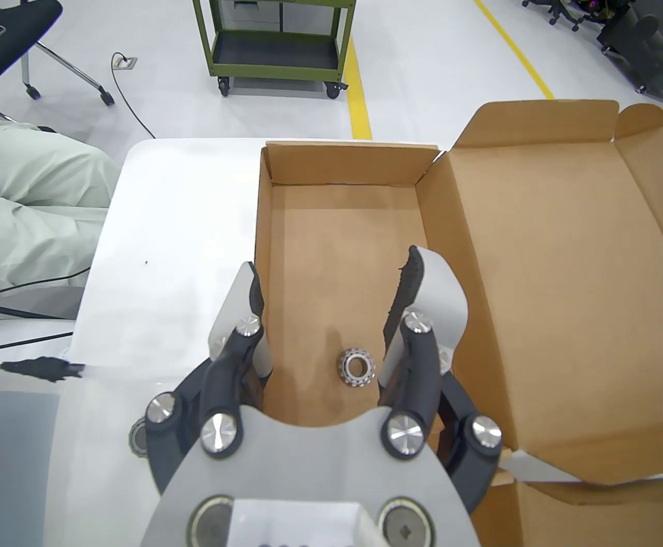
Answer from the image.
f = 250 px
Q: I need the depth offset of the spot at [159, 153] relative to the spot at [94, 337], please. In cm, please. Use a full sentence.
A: The depth of the spot at [159, 153] exceeds that of the spot at [94, 337] by 9.1 cm.
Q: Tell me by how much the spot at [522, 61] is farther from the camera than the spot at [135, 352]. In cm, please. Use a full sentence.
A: Taking the spot at [135, 352] as the reference, the spot at [522, 61] is farther away by 132.1 cm.
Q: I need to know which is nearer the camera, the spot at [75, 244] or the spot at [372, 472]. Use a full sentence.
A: When the spot at [75, 244] and the spot at [372, 472] are compared by distance to the camera, the closer is the spot at [372, 472].
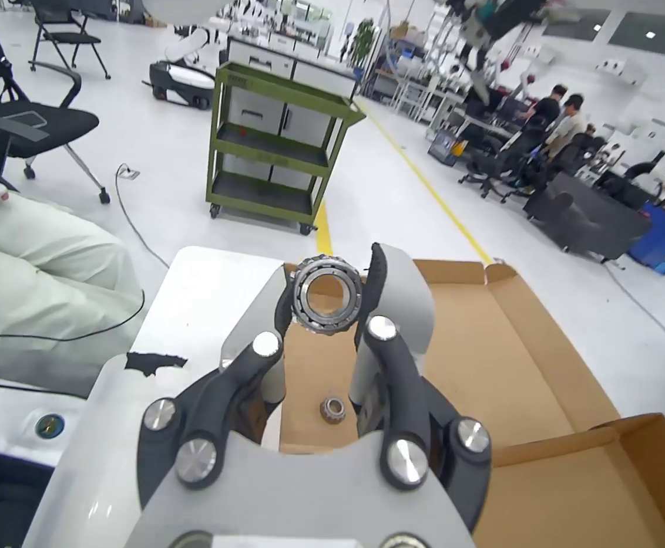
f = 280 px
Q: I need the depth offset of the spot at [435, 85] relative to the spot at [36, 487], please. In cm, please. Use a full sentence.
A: The depth of the spot at [435, 85] exceeds that of the spot at [36, 487] by 445.3 cm.
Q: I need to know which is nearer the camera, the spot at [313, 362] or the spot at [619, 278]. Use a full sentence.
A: When the spot at [313, 362] and the spot at [619, 278] are compared by distance to the camera, the closer is the spot at [313, 362].
